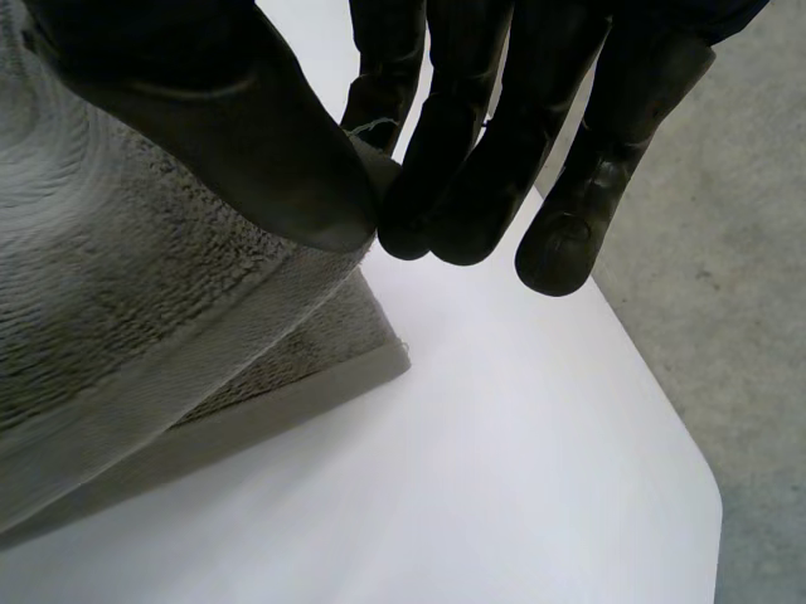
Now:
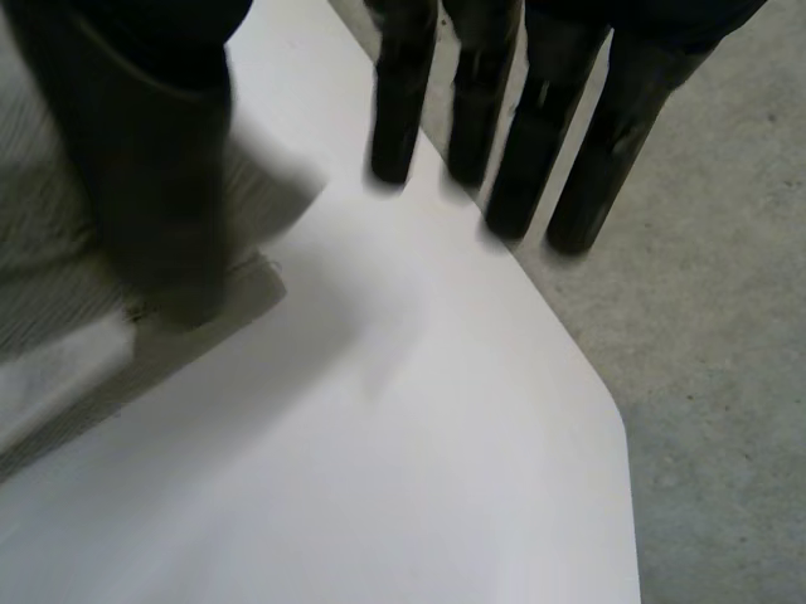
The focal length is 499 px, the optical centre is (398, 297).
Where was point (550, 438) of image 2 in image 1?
[639, 491]
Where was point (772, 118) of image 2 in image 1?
out of view
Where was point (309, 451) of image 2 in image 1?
[464, 452]
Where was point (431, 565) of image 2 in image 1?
[531, 544]
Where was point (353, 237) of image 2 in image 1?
[498, 314]
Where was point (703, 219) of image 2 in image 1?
out of view
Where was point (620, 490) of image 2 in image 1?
[705, 554]
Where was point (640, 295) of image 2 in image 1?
[746, 383]
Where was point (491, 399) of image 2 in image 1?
[590, 448]
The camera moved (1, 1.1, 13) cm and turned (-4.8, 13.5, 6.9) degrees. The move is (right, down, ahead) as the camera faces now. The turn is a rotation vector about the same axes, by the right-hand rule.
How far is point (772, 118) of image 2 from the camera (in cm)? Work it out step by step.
In image 1: out of view, so can't triangulate
Depth by eye: about 41.0 cm
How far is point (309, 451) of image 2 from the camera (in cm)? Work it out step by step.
In image 1: (464, 452)
Lens distortion: small
Corrected for the turn = (464, 452) rotated by (4.8, -13.5, -6.9) degrees = (361, 404)
Parallax in x = 361 - 309 = 52 px
Pixels from centre = 361 - 398 = -37 px
Depth = (focal length * move right - pixels from centre * move ahead) / parallax = (499 * 1 - (-37) * 13) / 52 = (499 - (-481)) / 52 = 980 / 52 = 18.8 cm
